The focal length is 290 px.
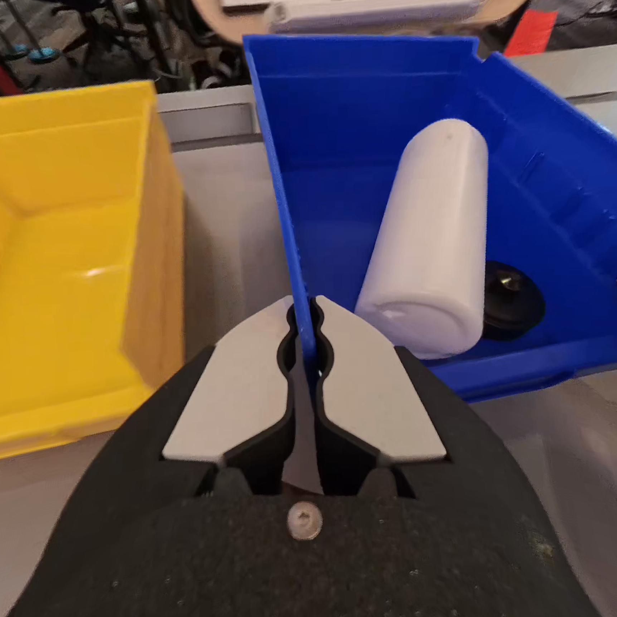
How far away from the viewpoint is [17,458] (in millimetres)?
197

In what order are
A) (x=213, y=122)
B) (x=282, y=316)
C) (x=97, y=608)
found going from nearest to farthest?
(x=97, y=608)
(x=282, y=316)
(x=213, y=122)

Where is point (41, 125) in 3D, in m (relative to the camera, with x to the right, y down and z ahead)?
(-0.250, -0.170, 0.279)

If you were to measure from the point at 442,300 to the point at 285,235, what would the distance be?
86mm

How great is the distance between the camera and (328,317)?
10.9 cm

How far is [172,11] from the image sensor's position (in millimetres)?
1324

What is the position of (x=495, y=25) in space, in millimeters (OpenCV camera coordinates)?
(1463, -2187, 2343)

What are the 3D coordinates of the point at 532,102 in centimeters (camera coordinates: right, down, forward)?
(16.7, -15.2, 22.1)

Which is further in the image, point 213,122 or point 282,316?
point 213,122

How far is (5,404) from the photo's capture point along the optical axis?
21.8 cm

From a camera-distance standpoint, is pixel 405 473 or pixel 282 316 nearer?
pixel 405 473

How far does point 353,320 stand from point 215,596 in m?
0.082

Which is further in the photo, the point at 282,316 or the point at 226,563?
the point at 282,316

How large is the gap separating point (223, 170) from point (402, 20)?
0.781 feet

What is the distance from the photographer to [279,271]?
0.923ft

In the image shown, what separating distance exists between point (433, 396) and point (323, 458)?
34 mm

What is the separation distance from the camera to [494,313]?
0.642 feet

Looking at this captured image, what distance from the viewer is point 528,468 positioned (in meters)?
0.182

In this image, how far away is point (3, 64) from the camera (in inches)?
76.18

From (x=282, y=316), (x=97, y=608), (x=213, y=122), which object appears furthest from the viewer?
(x=213, y=122)

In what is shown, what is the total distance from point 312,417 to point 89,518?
0.541ft

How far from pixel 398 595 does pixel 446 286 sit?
0.135 m

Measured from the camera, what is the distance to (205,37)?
1294 mm
